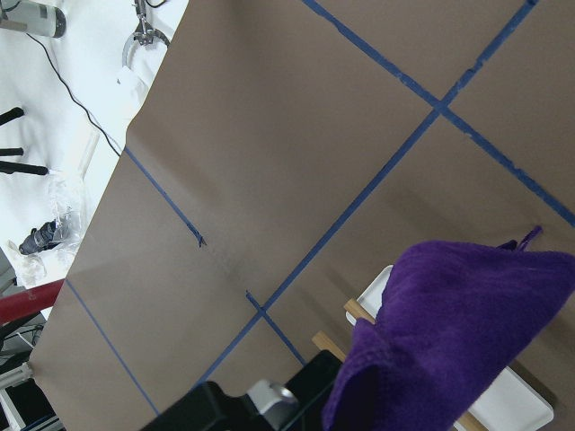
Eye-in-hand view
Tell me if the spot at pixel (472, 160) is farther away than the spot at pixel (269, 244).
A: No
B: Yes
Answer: A
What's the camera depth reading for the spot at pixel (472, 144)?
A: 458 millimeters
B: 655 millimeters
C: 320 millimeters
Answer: A
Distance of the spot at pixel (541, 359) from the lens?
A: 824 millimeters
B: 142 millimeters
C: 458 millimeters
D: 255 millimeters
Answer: C
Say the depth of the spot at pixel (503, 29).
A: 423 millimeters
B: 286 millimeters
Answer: A
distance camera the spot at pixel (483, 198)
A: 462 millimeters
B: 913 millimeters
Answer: A
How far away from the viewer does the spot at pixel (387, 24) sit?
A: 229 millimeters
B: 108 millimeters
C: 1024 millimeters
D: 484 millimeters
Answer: D
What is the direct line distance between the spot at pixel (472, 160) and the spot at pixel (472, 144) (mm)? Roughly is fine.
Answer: 18 millimeters
